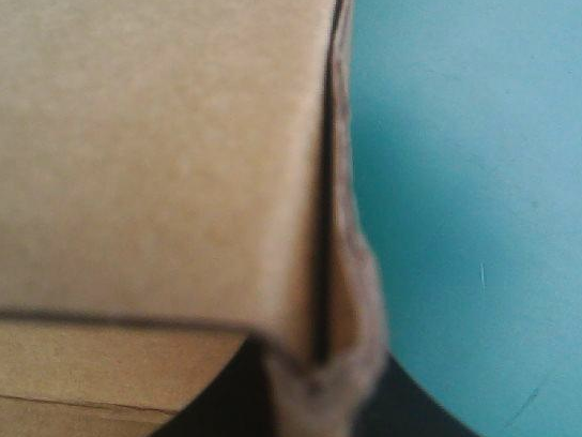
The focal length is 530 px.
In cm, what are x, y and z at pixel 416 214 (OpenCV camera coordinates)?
(5.7, -0.2, 23.8)

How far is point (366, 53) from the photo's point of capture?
23.9 cm

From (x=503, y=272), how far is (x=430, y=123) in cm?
7.2

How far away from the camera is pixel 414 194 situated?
23.8cm

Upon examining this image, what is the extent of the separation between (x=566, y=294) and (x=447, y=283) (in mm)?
48

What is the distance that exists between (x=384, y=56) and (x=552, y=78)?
0.07 m

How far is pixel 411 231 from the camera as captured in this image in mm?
240

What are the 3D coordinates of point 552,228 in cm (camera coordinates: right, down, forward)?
(11.1, 0.4, 22.3)

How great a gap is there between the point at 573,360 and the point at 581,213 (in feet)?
0.20

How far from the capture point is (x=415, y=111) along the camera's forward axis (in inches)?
9.26

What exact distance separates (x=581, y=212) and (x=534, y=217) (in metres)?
0.02

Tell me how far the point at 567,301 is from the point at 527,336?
0.073ft

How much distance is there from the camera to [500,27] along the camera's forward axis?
223 mm

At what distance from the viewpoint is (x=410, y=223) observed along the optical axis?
0.786 ft

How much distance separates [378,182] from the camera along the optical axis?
24.2cm

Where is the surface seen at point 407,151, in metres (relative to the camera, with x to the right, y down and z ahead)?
(0.053, -0.030, 0.238)

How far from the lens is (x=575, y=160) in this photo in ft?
0.72

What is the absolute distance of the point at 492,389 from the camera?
0.770 ft
